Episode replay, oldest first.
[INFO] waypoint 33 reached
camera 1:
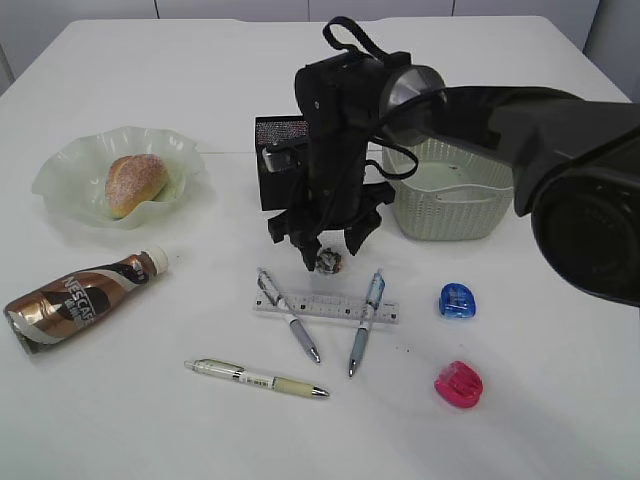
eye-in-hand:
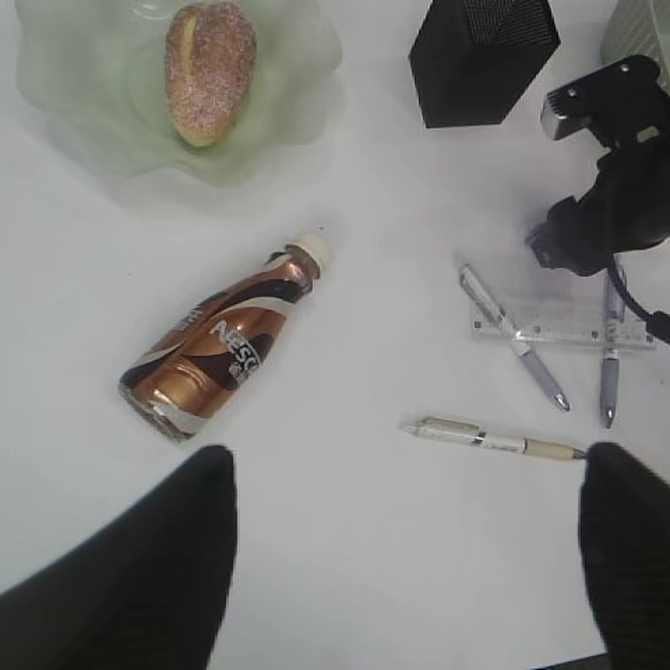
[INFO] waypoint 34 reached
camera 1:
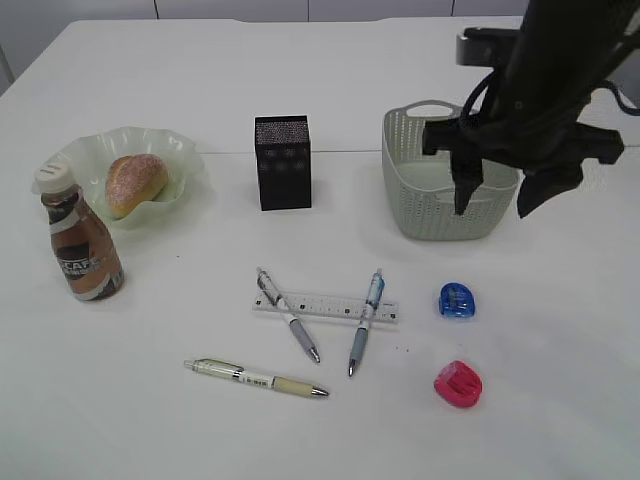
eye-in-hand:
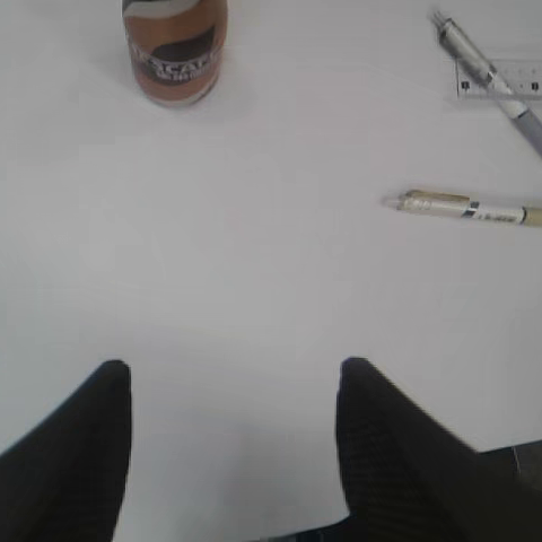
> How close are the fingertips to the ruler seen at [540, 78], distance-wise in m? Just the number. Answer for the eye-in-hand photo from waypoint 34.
0.378
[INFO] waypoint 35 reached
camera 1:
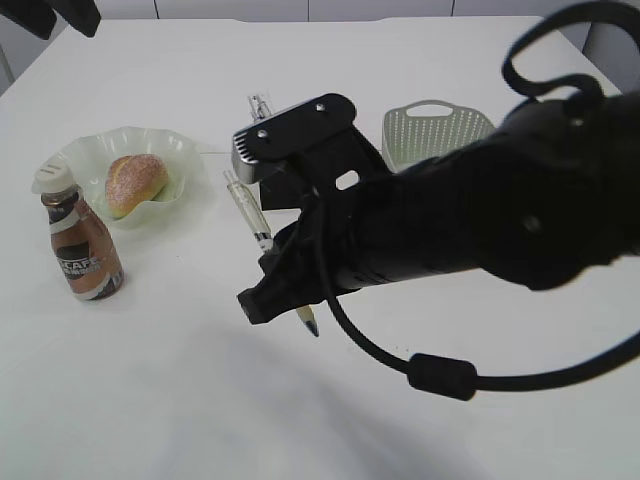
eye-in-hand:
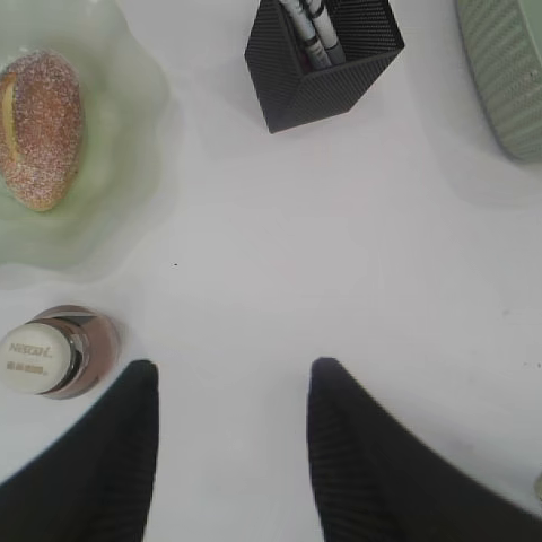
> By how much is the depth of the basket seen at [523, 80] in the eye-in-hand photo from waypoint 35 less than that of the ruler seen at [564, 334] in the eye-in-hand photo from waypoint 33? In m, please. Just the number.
0.139
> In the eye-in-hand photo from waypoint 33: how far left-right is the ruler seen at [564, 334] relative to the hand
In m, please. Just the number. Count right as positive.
0.128
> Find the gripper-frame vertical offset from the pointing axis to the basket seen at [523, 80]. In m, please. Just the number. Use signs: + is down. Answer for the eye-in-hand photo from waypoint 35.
-0.043
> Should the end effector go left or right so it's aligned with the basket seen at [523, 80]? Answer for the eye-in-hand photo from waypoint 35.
right
